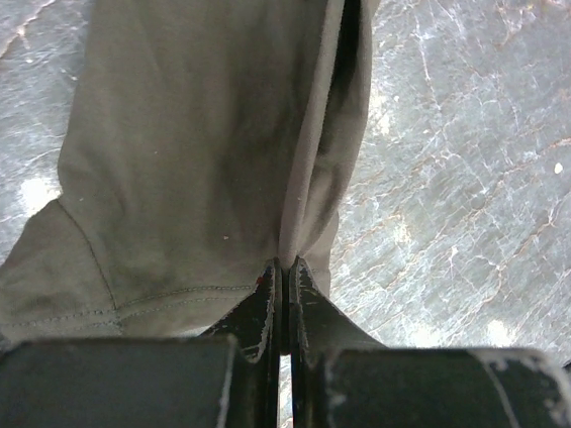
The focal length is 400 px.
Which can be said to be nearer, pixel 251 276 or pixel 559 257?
pixel 251 276

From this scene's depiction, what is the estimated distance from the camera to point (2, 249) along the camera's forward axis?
150mm

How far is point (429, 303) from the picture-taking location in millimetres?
231

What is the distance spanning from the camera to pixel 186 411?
0.102 feet

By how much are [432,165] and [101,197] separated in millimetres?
166

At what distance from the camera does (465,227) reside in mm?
233

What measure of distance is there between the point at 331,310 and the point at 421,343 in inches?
6.46

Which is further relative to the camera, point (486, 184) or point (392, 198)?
point (486, 184)

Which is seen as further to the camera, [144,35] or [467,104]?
[467,104]

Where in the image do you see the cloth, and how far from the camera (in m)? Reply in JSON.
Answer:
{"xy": [195, 137], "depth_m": 0.164}

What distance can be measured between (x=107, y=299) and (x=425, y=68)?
0.622ft

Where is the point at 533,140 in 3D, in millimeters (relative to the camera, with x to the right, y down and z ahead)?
(155, -46, 244)

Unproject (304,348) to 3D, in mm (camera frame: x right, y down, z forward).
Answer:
(3, 24, 71)

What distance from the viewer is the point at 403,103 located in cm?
20.6

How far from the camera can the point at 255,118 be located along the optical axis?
17.2 centimetres

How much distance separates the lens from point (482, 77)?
222 mm

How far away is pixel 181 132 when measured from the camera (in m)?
0.162

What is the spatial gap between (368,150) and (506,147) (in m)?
0.098
